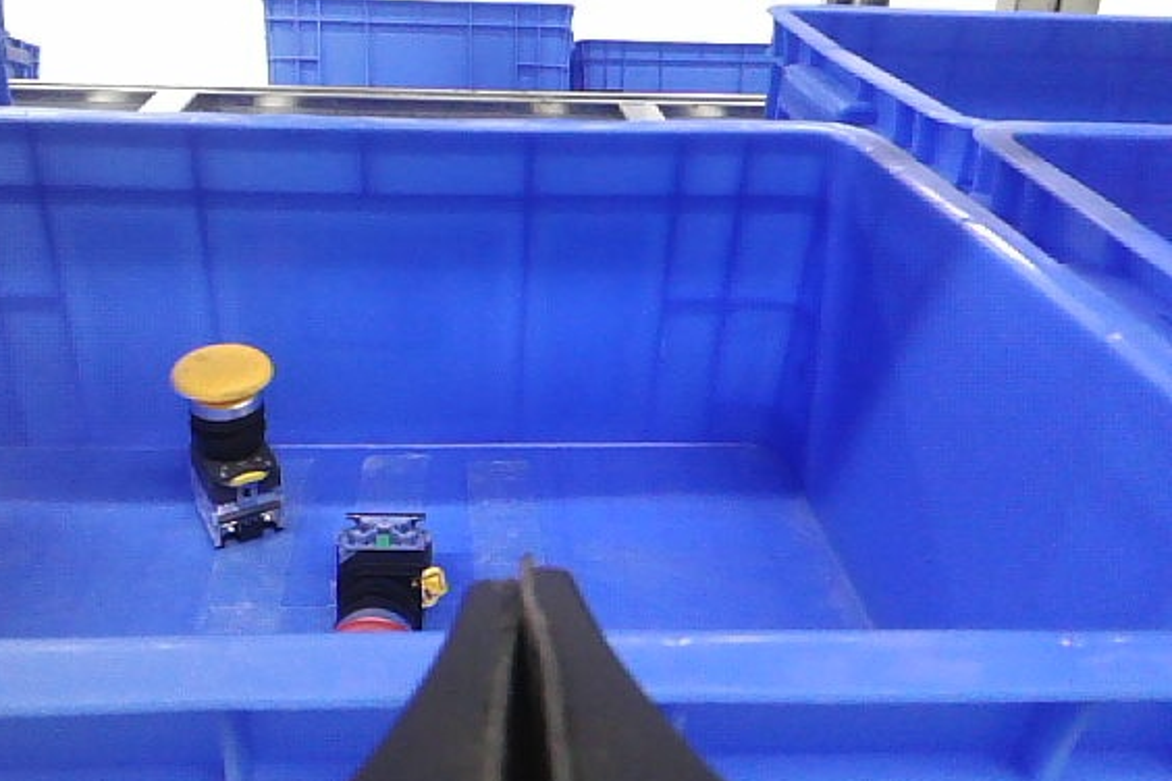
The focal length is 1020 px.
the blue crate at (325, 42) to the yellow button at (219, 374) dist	46.6 in
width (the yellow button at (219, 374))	1.5 in
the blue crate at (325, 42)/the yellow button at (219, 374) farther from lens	the blue crate
